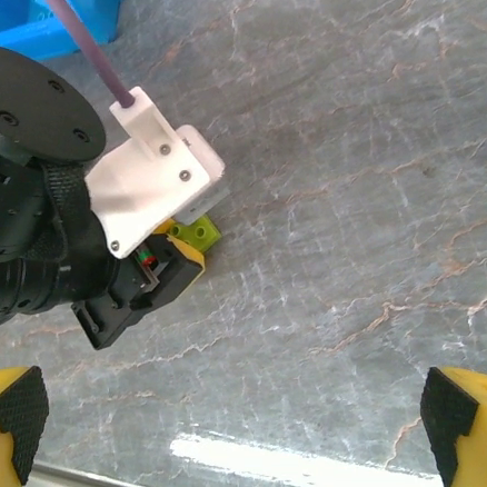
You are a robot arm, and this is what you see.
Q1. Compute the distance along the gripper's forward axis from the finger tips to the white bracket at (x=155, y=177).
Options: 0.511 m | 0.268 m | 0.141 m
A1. 0.141 m

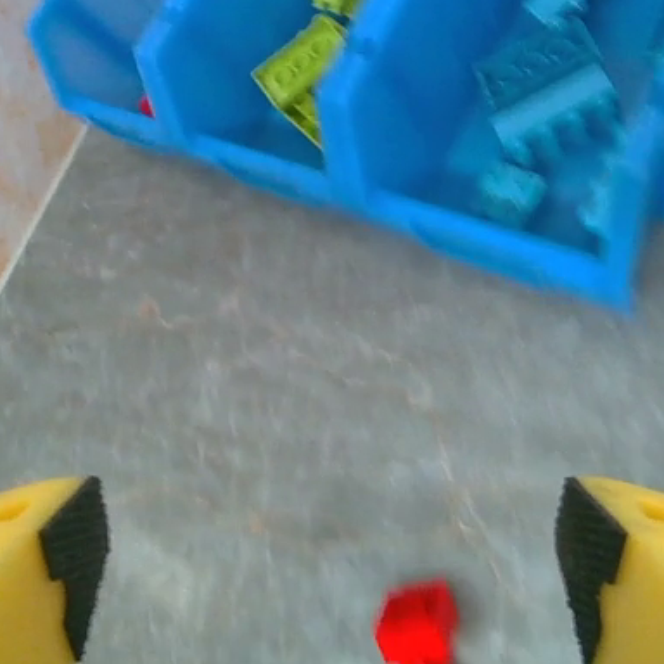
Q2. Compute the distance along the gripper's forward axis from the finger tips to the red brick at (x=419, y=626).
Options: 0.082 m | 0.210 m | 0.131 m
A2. 0.131 m

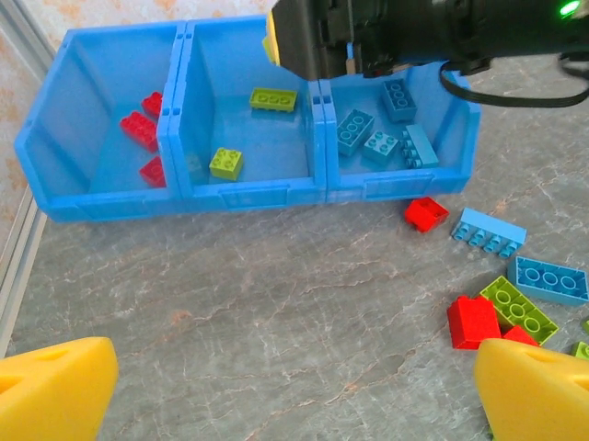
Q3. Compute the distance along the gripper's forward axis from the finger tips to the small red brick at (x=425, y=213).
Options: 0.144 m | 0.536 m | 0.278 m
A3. 0.278 m

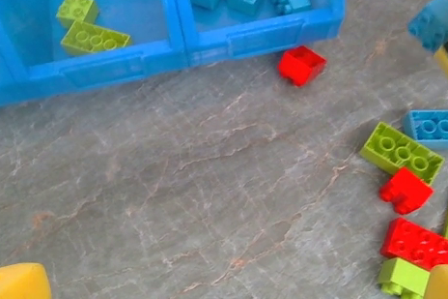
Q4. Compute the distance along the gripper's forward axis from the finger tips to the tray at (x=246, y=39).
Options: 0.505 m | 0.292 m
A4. 0.292 m

